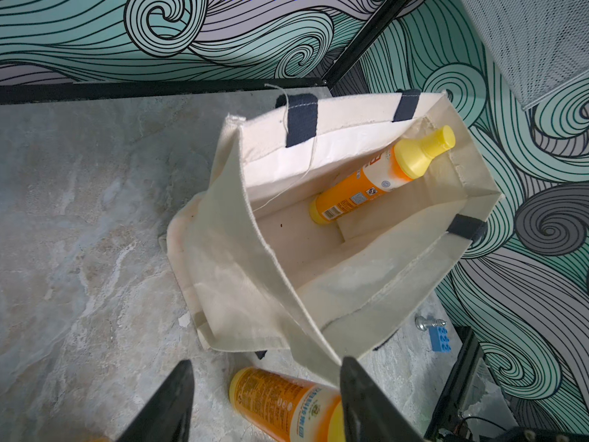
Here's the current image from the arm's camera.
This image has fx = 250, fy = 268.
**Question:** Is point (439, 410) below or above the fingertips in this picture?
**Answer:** In the picture, point (439, 410) is below the fingertips.

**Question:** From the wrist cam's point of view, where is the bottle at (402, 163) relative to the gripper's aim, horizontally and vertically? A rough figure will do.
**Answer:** Shift it 18 centimetres to the right and 1 centimetre up.

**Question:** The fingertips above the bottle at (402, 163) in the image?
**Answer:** No.

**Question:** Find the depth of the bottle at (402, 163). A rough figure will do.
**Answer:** That's 32 centimetres.

